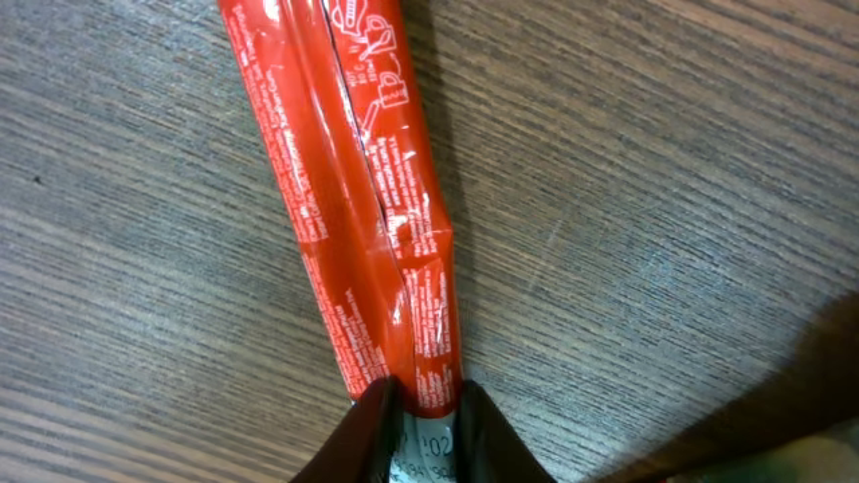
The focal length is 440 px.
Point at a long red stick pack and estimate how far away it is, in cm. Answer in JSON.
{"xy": [320, 48], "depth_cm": 7.5}
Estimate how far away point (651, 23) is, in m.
0.078
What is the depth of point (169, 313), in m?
0.097
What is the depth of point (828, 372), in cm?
9.8
